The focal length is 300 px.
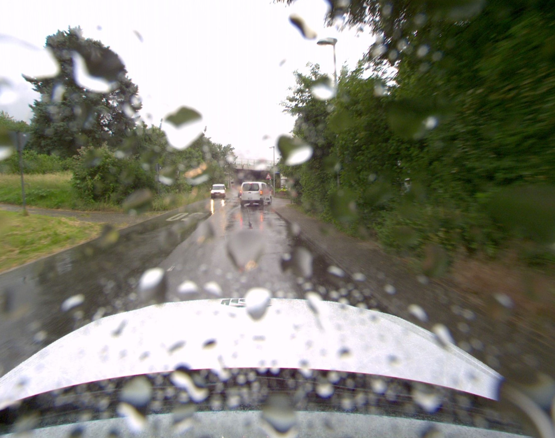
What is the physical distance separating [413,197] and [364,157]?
5.20ft

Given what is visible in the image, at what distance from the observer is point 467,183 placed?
17.0 feet

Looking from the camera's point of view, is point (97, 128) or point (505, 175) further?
point (97, 128)

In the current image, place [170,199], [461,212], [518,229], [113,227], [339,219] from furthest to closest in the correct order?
1. [170,199]
2. [113,227]
3. [339,219]
4. [461,212]
5. [518,229]

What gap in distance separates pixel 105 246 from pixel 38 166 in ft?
134

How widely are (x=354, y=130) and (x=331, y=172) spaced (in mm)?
3419

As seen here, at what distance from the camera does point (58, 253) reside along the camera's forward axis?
698cm

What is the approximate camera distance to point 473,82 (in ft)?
15.2

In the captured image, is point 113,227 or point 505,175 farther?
point 113,227

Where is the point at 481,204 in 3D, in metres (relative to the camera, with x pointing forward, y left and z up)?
(4.90, -2.98, 0.25)

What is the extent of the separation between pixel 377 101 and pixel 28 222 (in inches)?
409

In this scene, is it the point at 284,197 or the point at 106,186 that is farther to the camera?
the point at 284,197

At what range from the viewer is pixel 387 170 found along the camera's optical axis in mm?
7326

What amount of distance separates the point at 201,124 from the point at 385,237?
182 ft

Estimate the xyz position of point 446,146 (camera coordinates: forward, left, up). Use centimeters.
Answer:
(498, -260, 115)

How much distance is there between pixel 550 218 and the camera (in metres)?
3.73

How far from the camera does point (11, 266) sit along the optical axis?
18.9 feet

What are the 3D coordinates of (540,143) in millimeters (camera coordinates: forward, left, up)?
(3750, -2946, 872)

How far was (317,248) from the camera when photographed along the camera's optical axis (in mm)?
7548

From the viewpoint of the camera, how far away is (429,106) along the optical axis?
523cm

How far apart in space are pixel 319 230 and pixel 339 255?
3077mm

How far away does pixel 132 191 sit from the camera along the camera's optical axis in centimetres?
1795

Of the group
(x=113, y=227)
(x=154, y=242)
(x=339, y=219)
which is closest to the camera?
(x=154, y=242)
